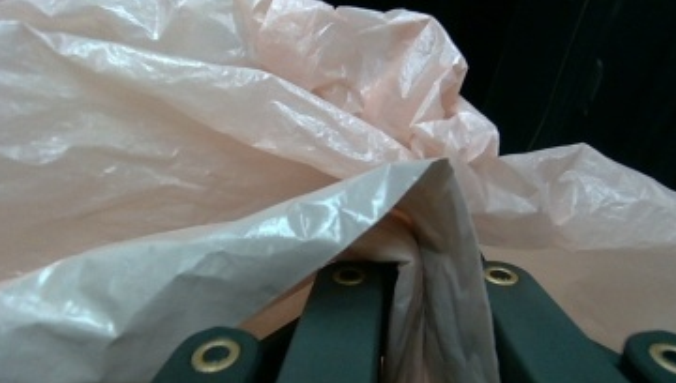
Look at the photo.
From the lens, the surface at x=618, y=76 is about 148cm away.
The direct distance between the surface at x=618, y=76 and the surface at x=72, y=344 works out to 184cm.
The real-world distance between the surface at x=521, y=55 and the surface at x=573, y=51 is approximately 17cm.
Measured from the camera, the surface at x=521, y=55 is 141cm away.
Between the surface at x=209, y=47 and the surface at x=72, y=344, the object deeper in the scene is the surface at x=209, y=47.
